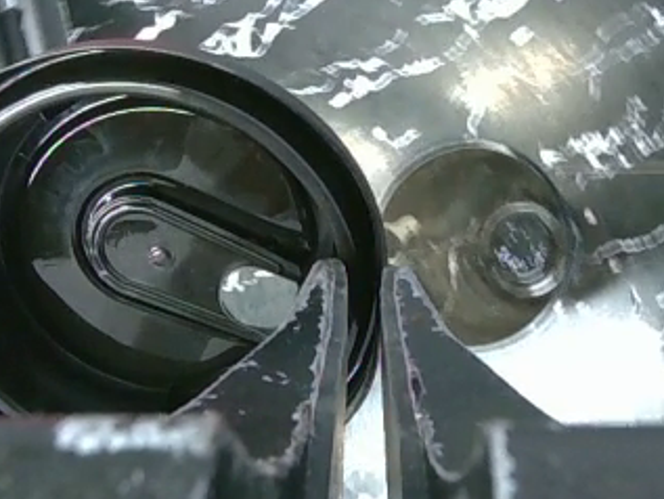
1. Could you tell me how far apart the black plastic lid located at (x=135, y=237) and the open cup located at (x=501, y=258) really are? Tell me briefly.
29.7 centimetres or so.
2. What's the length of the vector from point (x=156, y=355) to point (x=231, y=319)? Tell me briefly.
It's about 1.8 centimetres.
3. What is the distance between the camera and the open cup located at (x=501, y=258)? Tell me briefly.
43.0 centimetres.
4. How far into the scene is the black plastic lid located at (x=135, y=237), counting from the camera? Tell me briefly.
Maybe 16.2 centimetres.
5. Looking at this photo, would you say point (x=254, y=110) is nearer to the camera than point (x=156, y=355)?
Yes
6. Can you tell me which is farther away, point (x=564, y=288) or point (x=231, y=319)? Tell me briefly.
I'd go with point (x=564, y=288).
